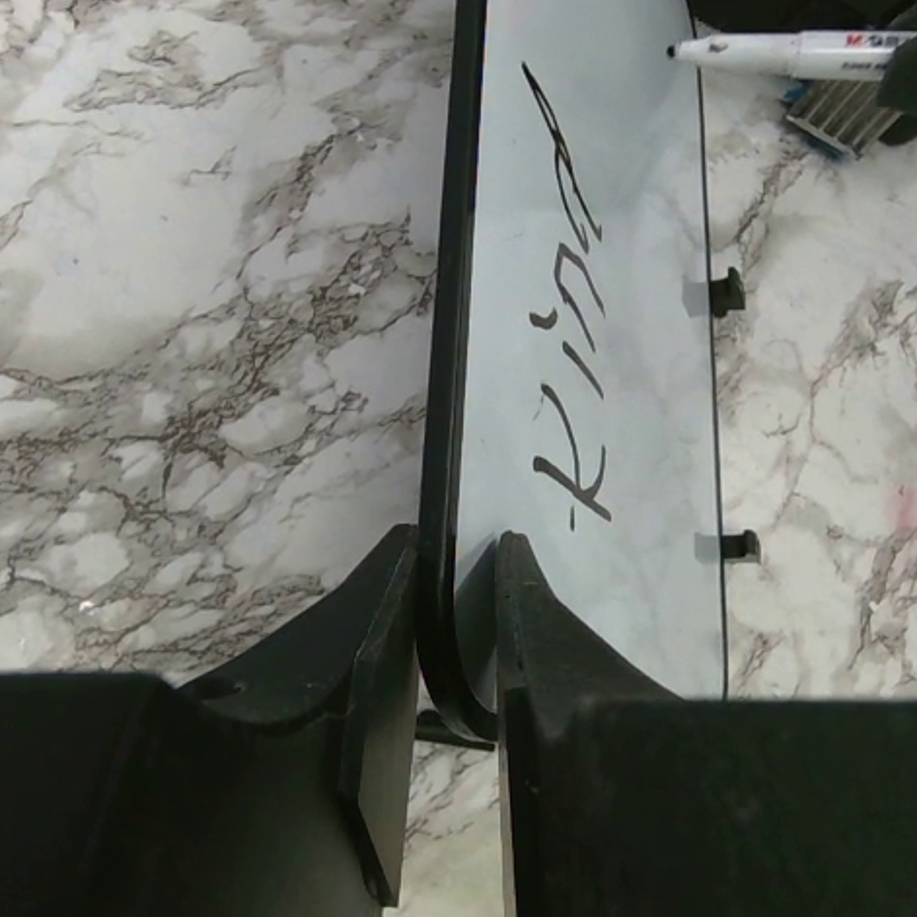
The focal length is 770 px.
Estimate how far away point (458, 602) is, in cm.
13.1
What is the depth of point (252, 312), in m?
0.36
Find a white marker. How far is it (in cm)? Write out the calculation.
Position in the image: (810, 55)
Edges: (668, 55), (890, 55)
Apparent span = 890 - 668 = 222 px
Actual span: about 5.1 cm
Depth = focal length * actual span / apparent span = 770 * 5.1 / 222 = 17.7 cm
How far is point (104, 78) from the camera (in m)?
0.35
